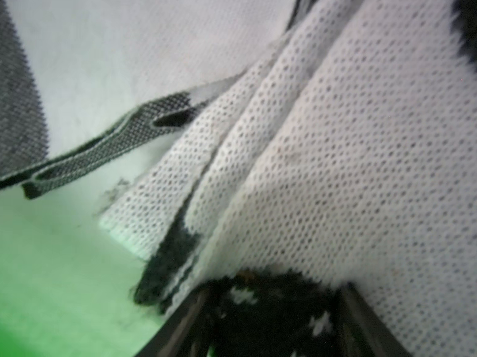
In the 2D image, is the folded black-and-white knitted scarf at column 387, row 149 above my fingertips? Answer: Yes.
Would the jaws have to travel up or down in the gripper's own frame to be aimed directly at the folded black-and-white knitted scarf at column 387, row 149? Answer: For pointing at the folded black-and-white knitted scarf at column 387, row 149, the required vertical shift in the gripper frame is up.
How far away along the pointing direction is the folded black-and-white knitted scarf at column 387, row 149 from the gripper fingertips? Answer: The folded black-and-white knitted scarf at column 387, row 149 is 0.8 cm ahead.
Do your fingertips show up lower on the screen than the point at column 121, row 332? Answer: No.
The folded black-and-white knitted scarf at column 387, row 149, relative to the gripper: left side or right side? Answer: Confirmed: right.
